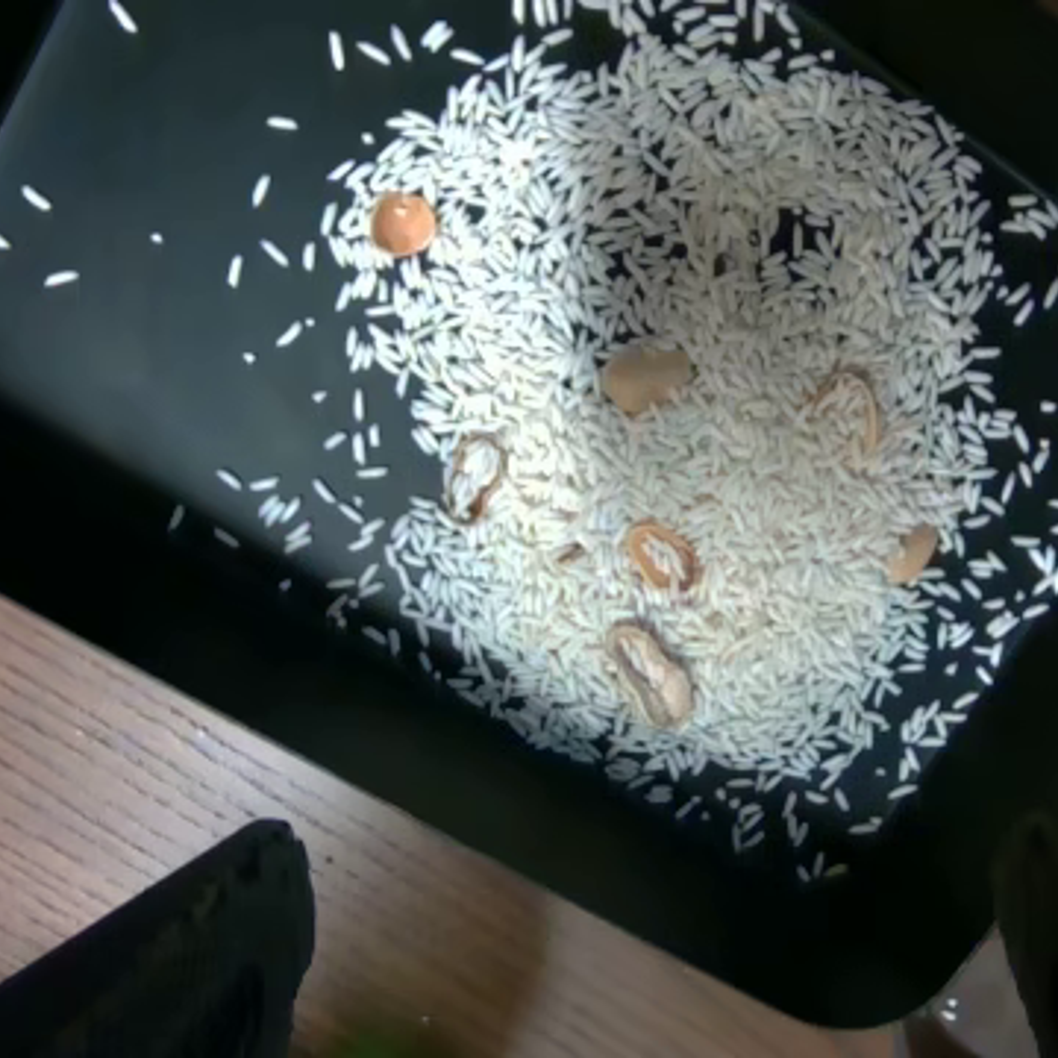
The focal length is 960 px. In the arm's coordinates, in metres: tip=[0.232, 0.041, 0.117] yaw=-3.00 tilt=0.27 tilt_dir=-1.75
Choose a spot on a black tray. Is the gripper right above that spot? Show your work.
Black tray: at (86, 265)
Going straight down, the gripper lands at: (598, 571)
Gap right in the image ≈ -0.106 m
Gap up in the image ≈ 0.065 m
Image right, in the arm's axes = (cos(yaw), sin(yaw)) = (cos(-3.00), sin(-3.00)) = (-0.990, -0.141)
Image up, in the arm's axes = (-sin(yaw), cos(yaw)) = (0.141, -0.990)
Move = gap right × image right + gap up × image up = -0.106 × (-0.990, -0.141) + 0.065 × (0.141, -0.990) = (0.114, -0.049) m
Goal = tip + move = (0.232, 0.041) + (0.114, -0.049) = (0.346, -0.008) m
Distance to move = √(0.114² + (-0.049)²) = 0.124 m
Lined up (within 0.02 m)? 0.124 ≥ 0.02, so no
